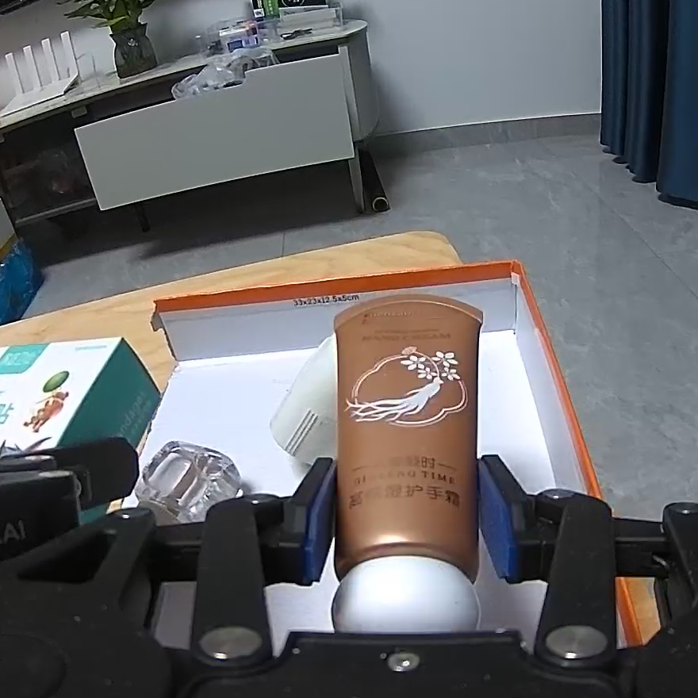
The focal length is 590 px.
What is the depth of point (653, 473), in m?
0.71
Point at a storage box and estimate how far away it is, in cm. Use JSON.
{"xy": [44, 394], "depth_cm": 15.9}
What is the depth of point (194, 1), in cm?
137.8
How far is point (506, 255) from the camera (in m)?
1.22
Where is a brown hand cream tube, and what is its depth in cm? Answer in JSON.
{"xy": [406, 548], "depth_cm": 11.5}
